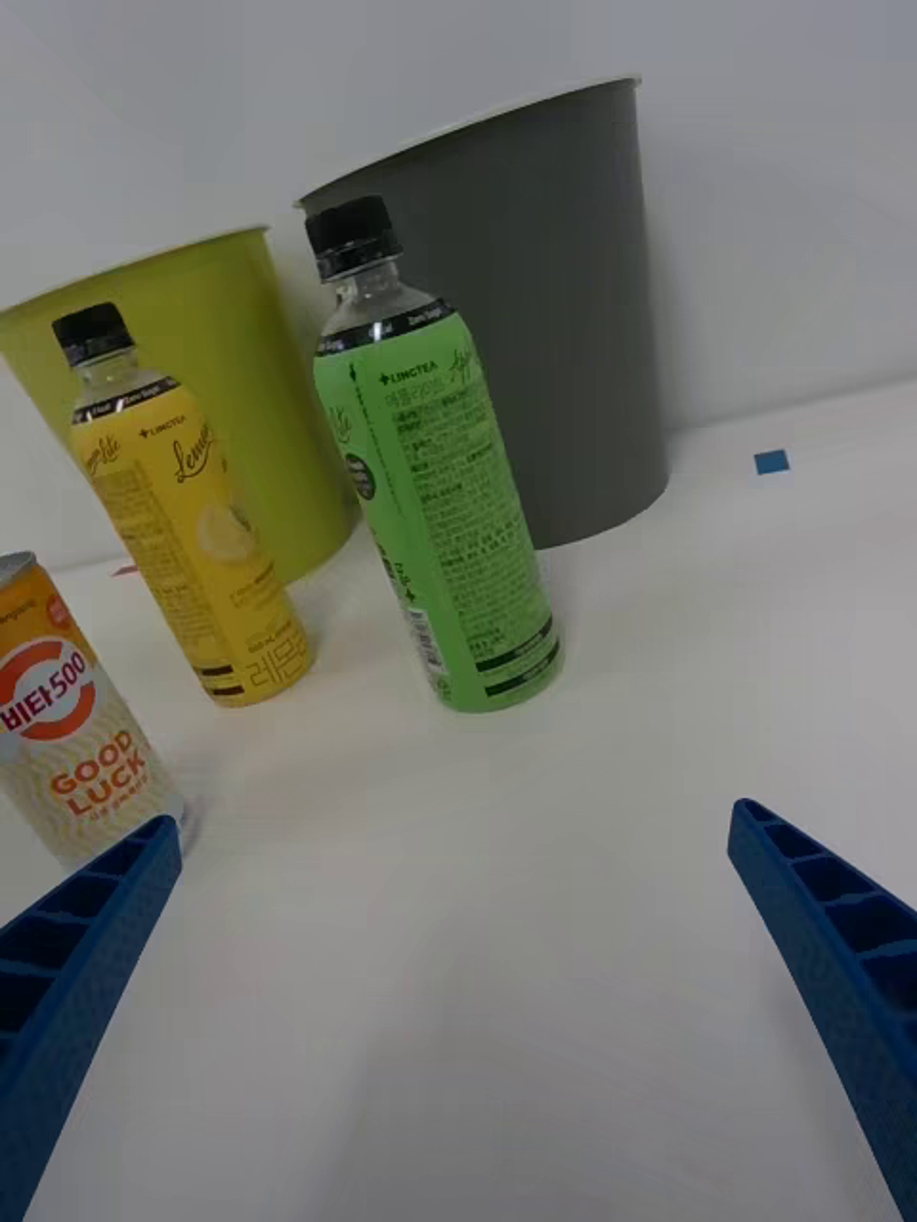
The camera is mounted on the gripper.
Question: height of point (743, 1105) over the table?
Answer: Its height is 0.0 cm.

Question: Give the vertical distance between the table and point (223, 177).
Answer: It's 27.2 cm up.

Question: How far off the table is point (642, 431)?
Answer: Its height is 4.8 cm.

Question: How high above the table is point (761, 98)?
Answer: It's 20.3 cm up.

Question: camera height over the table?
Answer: It's 18.8 cm up.

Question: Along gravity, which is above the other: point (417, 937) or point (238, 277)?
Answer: Point (238, 277) is higher.

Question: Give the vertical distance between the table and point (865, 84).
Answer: It's 19.1 cm up.

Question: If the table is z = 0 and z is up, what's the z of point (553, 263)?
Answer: It's 15.8 cm up.

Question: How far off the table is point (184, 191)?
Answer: Its height is 27.3 cm.

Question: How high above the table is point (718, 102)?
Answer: Its height is 20.9 cm.

